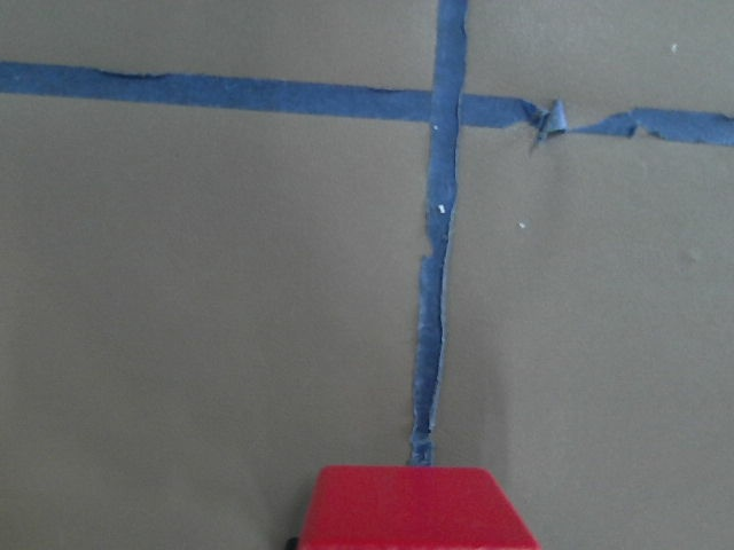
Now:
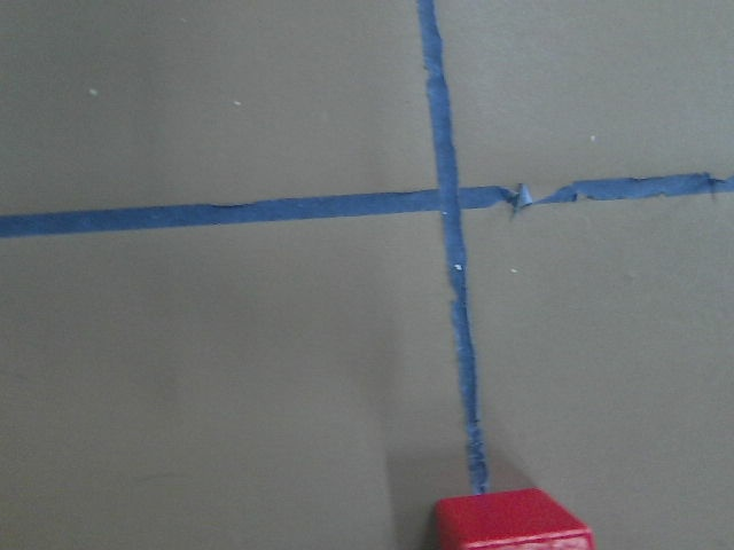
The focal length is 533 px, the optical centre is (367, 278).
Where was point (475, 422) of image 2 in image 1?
[432, 432]
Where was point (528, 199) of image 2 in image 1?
[561, 124]
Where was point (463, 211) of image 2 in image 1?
[464, 129]
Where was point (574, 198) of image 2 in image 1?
[630, 132]
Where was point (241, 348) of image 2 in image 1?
[116, 281]
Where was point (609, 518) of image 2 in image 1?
out of view
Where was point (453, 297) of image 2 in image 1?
[426, 251]
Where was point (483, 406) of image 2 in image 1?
[447, 411]
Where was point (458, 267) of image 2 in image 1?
[441, 209]
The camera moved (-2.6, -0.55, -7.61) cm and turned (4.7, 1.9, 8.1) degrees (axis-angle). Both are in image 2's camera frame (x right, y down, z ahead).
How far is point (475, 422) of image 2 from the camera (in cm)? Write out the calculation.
Match in image 1: (432, 432)
Lens distortion: small
Corrected for the turn = (432, 432) rotated by (-4.7, -1.9, -8.1) degrees = (440, 470)
Disparity in y = 470 - 422 = 48 px
Pixels from centre = 470 - 278 = 192 px
Depth = (focal length × move down - pixels from centre × move ahead) / disparity = (533 × (-0.55) - 192 × (-7.61)) / 48 = (-293.15 - (-1461.12)) / 48 = 1167.97 / 48 = 24.3 cm
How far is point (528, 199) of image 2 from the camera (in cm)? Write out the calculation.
Match in image 1: (561, 124)
Lens distortion: small
Corrected for the turn = (561, 124) rotated by (-4.7, -1.9, -8.1) degrees = (518, 148)
Disparity in y = 148 - 199 = -51 px
Pixels from centre = 148 - 278 = -130 px
Depth = (focal length × move down - pixels from centre × move ahead) / disparity = (533 × (-0.55) - (-130) × (-7.61)) / (-51) = (-293.15 - 989.3) / (-51) = -1282.45 / (-51) = 25.1 cm
